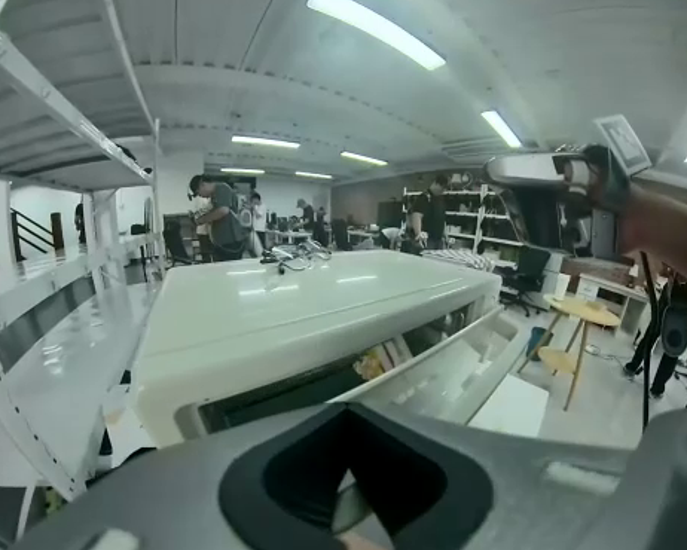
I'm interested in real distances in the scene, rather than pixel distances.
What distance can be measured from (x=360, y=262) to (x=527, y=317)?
3.552m

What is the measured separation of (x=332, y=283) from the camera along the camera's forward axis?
0.226 metres

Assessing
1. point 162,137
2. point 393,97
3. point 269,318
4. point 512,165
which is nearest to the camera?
point 269,318

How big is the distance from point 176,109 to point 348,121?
111.97 inches

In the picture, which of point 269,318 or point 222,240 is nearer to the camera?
point 269,318

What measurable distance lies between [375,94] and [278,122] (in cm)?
186.5

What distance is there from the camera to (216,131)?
3.669 m

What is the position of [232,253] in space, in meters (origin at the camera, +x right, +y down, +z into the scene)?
(-1.129, -0.231, 2.147)

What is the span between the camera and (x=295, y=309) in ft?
0.513

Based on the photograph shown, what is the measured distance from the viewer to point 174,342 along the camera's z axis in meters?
0.103

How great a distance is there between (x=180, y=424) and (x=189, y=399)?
18 mm

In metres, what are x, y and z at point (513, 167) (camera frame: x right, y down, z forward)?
(0.159, -0.104, 0.172)

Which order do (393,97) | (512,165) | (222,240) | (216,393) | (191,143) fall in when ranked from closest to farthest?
(216,393), (512,165), (222,240), (393,97), (191,143)

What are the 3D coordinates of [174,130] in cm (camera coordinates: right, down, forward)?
(-316.2, -281.0, 326.3)

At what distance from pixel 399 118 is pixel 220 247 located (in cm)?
341.5

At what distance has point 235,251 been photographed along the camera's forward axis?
215.5cm

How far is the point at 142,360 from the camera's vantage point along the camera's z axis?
0.084 m

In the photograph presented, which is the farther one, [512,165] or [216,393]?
[512,165]

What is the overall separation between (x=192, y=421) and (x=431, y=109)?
403.3 cm

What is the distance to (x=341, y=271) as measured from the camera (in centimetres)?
27.6

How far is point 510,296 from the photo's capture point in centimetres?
330.1

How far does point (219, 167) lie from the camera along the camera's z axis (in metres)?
4.831

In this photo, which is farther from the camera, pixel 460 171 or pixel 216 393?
pixel 460 171
